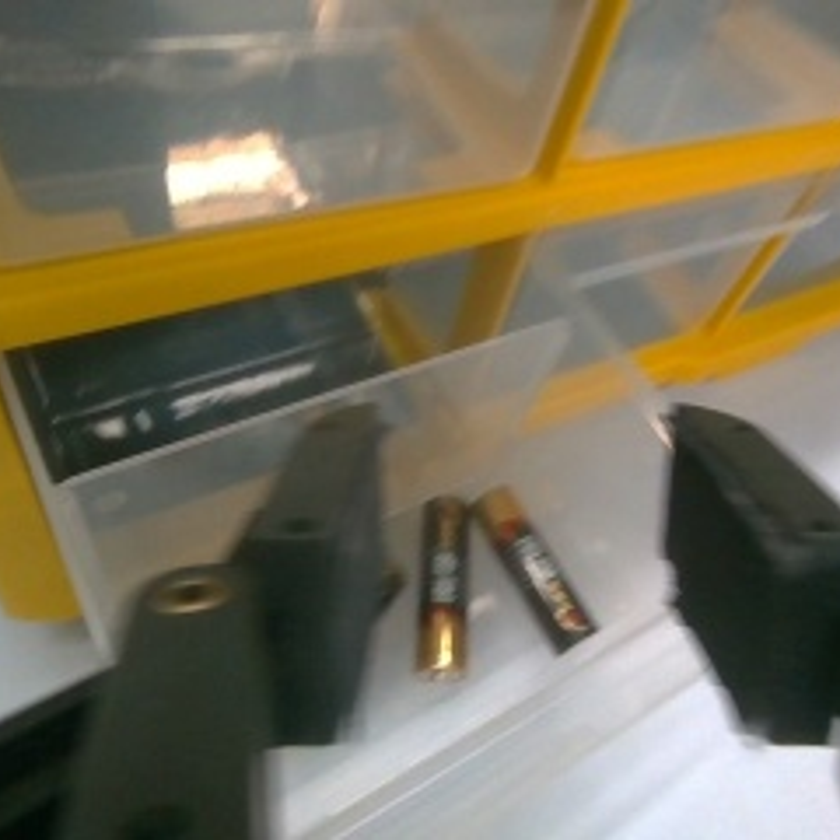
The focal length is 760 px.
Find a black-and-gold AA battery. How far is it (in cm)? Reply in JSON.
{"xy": [526, 554], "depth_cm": 20.6}
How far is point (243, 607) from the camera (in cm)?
6.8
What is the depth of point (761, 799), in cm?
22.7
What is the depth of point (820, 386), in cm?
34.0
